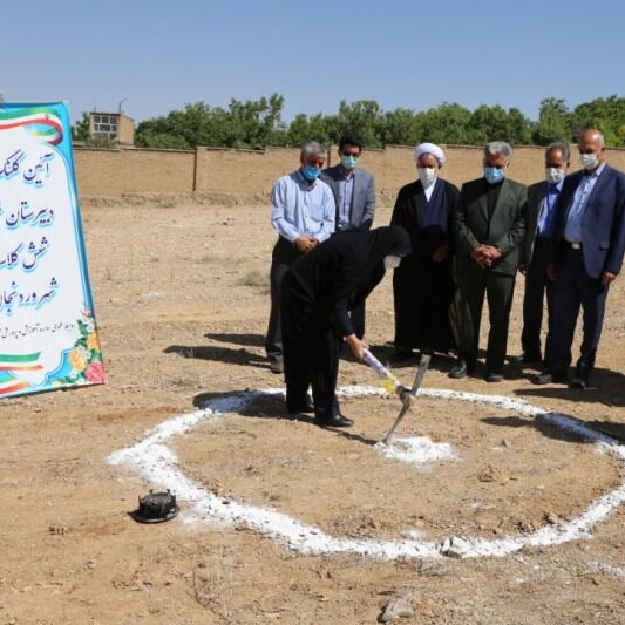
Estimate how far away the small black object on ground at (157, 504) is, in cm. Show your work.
Opposite edges: (129, 513), (177, 513)
Physical size ≈ 25.6 cm
Size in pixels = 177 - 129 = 48 px
Focal length ≈ 910 px
Depth = focal length × physical size / size in pixels = 910 × 25.6 / 48 = 485.3 cm
